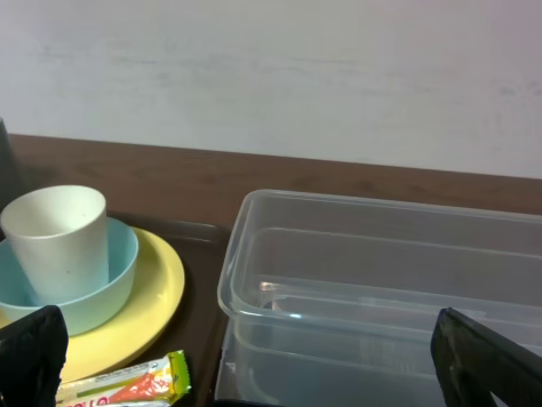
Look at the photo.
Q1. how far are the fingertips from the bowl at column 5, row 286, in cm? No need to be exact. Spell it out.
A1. Twenty-seven centimetres.

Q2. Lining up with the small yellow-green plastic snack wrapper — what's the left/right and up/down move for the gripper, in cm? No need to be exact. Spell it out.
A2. Left six centimetres, down fourteen centimetres.

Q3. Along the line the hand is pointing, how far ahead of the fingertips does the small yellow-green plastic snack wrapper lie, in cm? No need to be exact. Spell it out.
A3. Ten centimetres.

